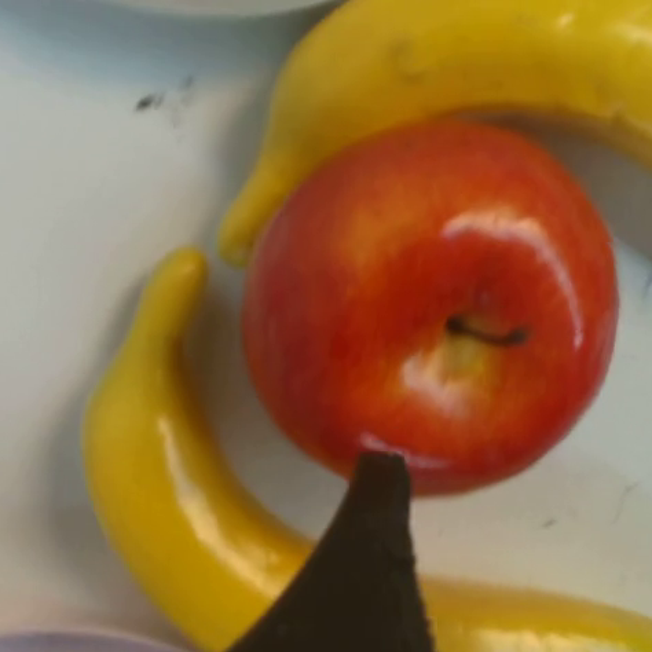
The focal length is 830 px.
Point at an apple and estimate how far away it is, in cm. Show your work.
Pixel: (429, 303)
Edges: (299, 444), (569, 173)
Span in pixels = sqrt((569 - 299)^2 + (444 - 173)^2) = 383 px
True span ≈ 7.5 cm
Distance from the camera = focal length * true span / span in pixels = 830 * 7.5 / 383 = 16.3 cm
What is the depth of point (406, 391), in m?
0.15
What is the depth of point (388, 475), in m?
0.10
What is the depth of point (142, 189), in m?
0.22
